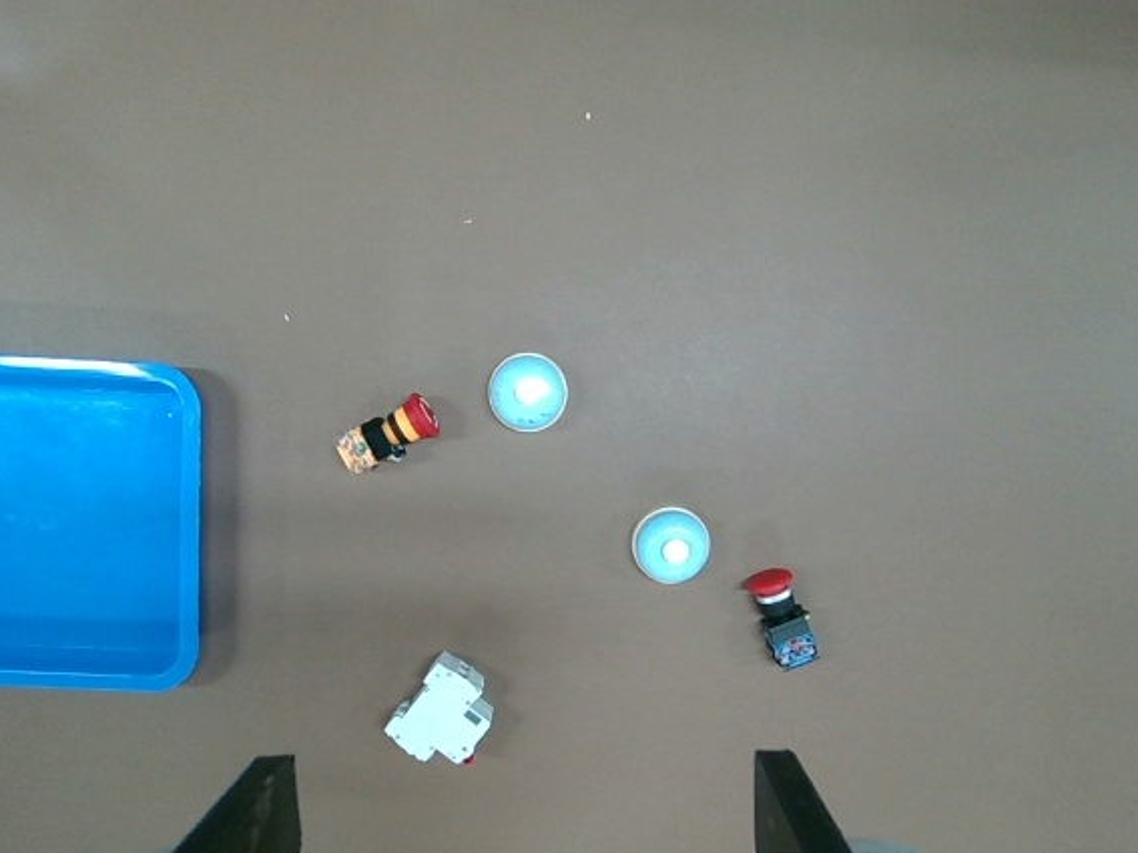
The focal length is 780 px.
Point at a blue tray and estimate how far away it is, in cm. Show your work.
Position in the image: (65, 462)
Endpoints: (65, 360), (65, 687)
Size in pixels = 687 − 360 = 327 px
Real size ≈ 26.2 cm
Depth = focal length × real size ÷ size in pixels = 780 × 26.2 ÷ 327 = 62.5 cm
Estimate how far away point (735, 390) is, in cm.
64.4
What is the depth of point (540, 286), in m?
0.633
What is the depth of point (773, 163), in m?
0.628
